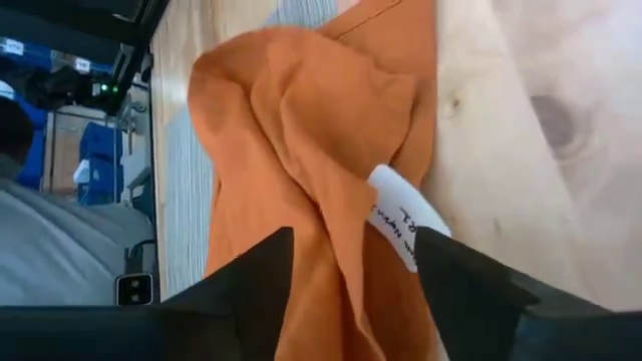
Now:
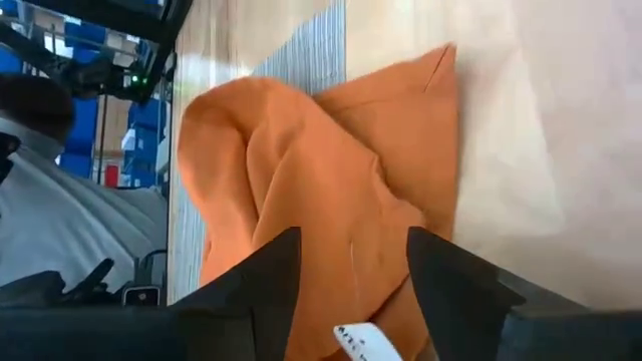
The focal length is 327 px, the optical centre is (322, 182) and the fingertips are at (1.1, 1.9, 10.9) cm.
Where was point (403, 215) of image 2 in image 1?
[398, 89]
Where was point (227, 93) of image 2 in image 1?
[231, 47]
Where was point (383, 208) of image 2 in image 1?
[381, 90]
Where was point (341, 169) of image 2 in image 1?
[344, 76]
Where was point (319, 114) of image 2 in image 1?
[321, 40]
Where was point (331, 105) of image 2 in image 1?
[329, 34]
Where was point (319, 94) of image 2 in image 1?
[317, 29]
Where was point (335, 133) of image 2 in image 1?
[337, 50]
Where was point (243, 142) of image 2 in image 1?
[245, 93]
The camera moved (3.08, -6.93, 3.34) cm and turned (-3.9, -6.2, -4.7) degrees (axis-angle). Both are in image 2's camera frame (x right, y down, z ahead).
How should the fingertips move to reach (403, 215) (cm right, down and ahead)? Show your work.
In image 1: (398, 89)
Lens distortion: small
Without the rotation = (398, 89) rotated by (3.9, 6.2, 4.7) degrees = (447, 69)
Parallax in y = 69 − 215 = -146 px
Pixels from centre = 69 − 182 = -113 px
Depth = (focal length × move down − pixels from centre × move ahead) / parallax = (327 × (-6.93) − (-113) × 3.34) / (-146) = (-2266.11 − (-377.42)) / (-146) = -1888.69 / (-146) = 12.9 cm
Right of the camera = (x − centre x) × depth / focal length = (403 − 322) × 12.9 / 327 = 3.2 cm
Down from the camera = (y − centre y) × depth / focal length = (215 − 182) × 12.9 / 327 = 1.3 cm
Offset = (right, down, depth) − fingertips = (3.2, 1.3, 12.9) − (1.1, 1.9, 10.9) = (2.1, -0.6, 2.0) cm
Between the fingers? no
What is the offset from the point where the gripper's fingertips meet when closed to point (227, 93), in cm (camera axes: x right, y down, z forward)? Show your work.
In image 1: (231, 47)
Lens distortion: small
Without the rotation = (231, 47) rotated by (3.9, 6.2, 4.7) degrees = (278, 18)
Parallax in y = 18 − 93 = -75 px
Pixels from centre = 18 − 182 = -164 px
Depth = (focal length × move down − pixels from centre × move ahead) / parallax = (327 × (-6.93) − (-164) × 3.34) / (-75) = (-2266.11 − (-547.76)) / (-75) = -1718.35 / (-75) = 22.9 cm
Right of the camera = (x − centre x) × depth / focal length = (227 − 322) × 22.9 / 327 = -6.7 cm
Down from the camera = (y − centre y) × depth / focal length = (93 − 182) × 22.9 / 327 = -6.2 cm
Offset = (right, down, depth) − fingertips = (-6.7, -6.2, 22.9) − (1.1, 1.9, 10.9) = (-7.8, -8.1, 12.0) cm
Between the fingers? no
